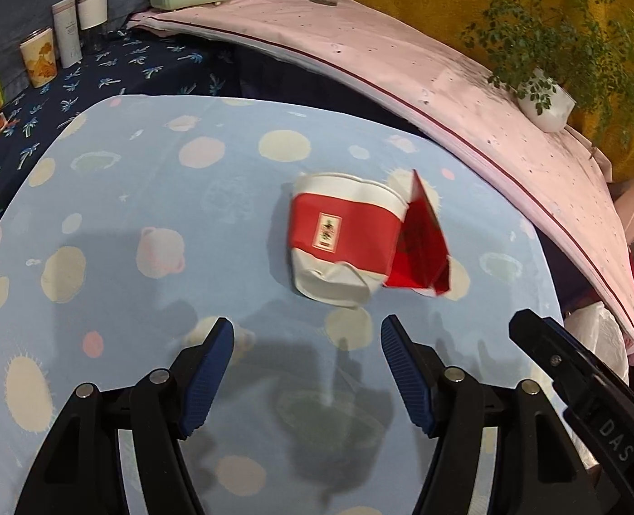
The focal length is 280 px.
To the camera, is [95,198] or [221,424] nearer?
[221,424]

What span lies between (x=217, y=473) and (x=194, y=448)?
21 millimetres

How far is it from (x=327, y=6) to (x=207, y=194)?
32.52 inches

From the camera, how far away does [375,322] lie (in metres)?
0.191

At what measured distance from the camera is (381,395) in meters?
0.166

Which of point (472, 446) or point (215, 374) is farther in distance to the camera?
point (215, 374)

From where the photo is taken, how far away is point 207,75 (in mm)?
451

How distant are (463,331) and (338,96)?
1.140 ft

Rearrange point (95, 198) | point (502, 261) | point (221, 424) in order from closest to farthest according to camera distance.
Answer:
point (221, 424)
point (95, 198)
point (502, 261)

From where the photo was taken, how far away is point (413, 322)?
0.197 m

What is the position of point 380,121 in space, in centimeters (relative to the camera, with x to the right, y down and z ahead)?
(8.9, -18.7, 34.8)

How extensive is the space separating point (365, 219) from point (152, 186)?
0.181 meters

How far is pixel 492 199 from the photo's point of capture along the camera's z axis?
302 millimetres

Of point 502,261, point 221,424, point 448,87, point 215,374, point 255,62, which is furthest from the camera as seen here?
point 255,62

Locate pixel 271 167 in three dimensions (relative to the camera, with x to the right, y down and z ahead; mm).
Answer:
(-41, -81, 239)

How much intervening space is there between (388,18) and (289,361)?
1.041m

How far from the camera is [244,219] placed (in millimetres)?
208

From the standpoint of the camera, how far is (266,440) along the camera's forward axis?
13.9cm

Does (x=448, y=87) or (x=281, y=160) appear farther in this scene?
(x=448, y=87)

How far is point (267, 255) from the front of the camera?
197 mm

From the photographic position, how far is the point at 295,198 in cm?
19.8

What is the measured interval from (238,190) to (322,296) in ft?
0.367

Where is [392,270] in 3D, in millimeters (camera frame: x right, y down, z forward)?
(60, 10, 214)
